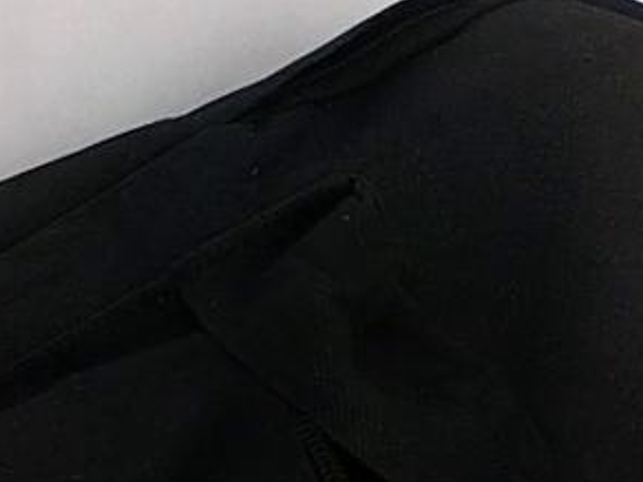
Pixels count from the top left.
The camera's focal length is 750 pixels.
farther of the spot at 526,350 and the spot at 34,153: The spot at 34,153.
the spot at 129,270 z-depth: 5.7 in.
farther object (the spot at 248,18 | the spot at 599,127): The spot at 248,18.
spatial distance the spot at 367,180 to the spot at 526,350: 2.2 in.
deeper of the spot at 325,5 and the spot at 367,180: The spot at 325,5.
d(the spot at 325,5, the spot at 599,127): 7.0 in.
measured distance the spot at 34,153 to the spot at 129,270: 6.5 in.
